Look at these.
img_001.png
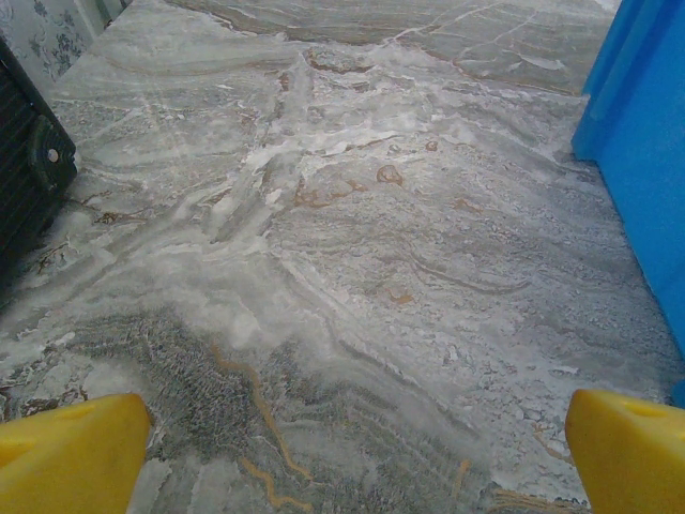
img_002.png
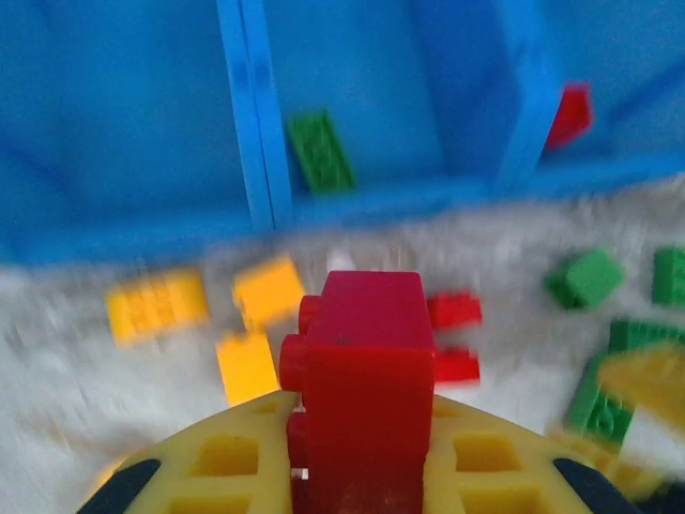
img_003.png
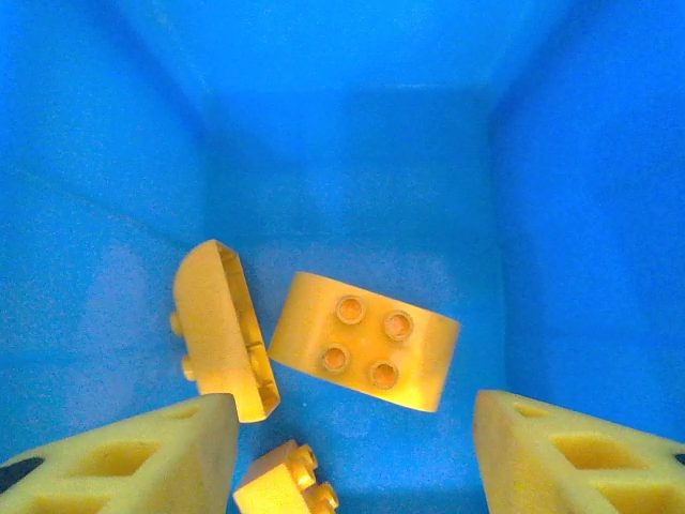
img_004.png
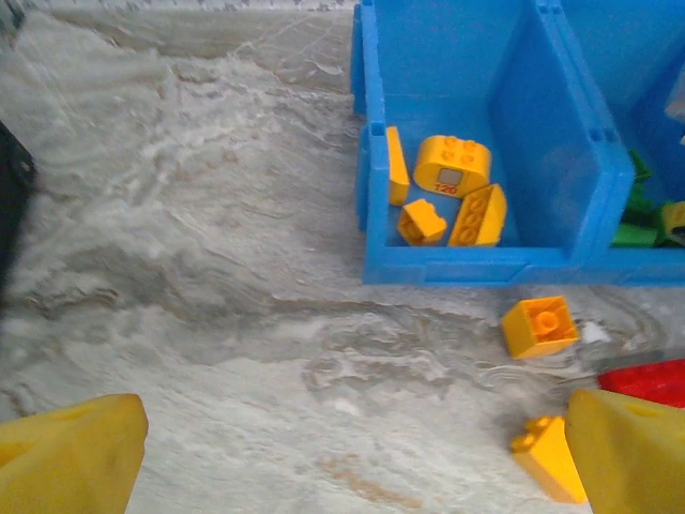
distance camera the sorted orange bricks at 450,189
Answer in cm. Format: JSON {"estimate_cm": 36.6}
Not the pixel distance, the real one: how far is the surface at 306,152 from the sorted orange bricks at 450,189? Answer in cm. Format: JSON {"estimate_cm": 13.6}
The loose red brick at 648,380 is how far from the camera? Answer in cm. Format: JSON {"estimate_cm": 28.8}
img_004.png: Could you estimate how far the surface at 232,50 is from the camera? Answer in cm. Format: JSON {"estimate_cm": 45.8}
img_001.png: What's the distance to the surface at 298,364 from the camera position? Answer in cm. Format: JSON {"estimate_cm": 16.0}
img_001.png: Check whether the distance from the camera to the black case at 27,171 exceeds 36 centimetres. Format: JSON {"estimate": false}
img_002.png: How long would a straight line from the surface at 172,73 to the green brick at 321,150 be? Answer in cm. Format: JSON {"estimate_cm": 13.1}
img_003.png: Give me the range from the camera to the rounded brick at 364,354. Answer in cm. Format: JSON {"estimate_cm": 13.5}
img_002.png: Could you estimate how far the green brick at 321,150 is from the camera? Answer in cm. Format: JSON {"estimate_cm": 29.9}
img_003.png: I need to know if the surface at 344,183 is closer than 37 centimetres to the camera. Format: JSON {"estimate": true}
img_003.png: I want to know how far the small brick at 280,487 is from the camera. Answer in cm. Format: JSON {"estimate_cm": 13.4}
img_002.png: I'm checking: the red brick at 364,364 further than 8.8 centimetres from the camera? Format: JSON {"estimate": false}
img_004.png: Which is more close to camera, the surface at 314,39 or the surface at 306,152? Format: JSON {"estimate": "surface at 306,152"}
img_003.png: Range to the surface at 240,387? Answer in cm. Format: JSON {"estimate_cm": 13.9}
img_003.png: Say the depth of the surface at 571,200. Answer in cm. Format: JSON {"estimate_cm": 13.4}
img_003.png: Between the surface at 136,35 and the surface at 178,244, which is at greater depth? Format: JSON {"estimate": "surface at 178,244"}
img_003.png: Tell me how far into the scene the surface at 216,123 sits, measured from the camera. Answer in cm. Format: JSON {"estimate_cm": 18.6}
